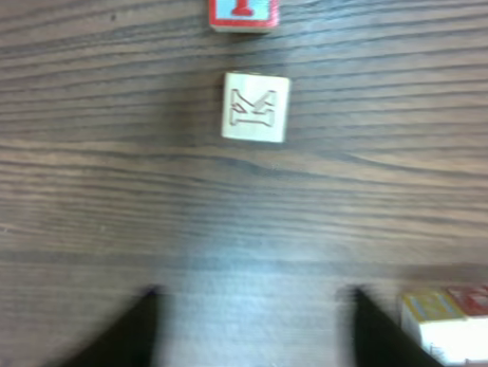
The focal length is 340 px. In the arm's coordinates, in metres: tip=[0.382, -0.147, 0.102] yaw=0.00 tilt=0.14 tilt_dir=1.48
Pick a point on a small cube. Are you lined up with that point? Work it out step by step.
Small cube: at (255, 92)
Going straight down, the gripper lands at: (246, 178)
Offset right in the image ~ 0.004 m
Offset up in the image ~ 0.052 m
Image right, in the arm's axes = (cos(yaw), sin(yaw)) = (cos(0.00), sin(0.00)) = (1.000, 0.000)
Image up, in the arm's axes = (-sin(yaw), cos(yaw)) = (0.000, 1.000)
Move = offset right * image right + offset up * image up = 0.004 * (1.000, 0.000) + 0.052 * (0.000, 1.000) = (0.004, 0.052) m
New position = tip + move = (0.382, -0.147) + (0.004, 0.052) = (0.386, -0.095) m
Length of the move = sqrt(0.004**2 + 0.052**2) = 0.052 m
Lined up (within 0.02 m)? 0.052 >= 0.02, so no
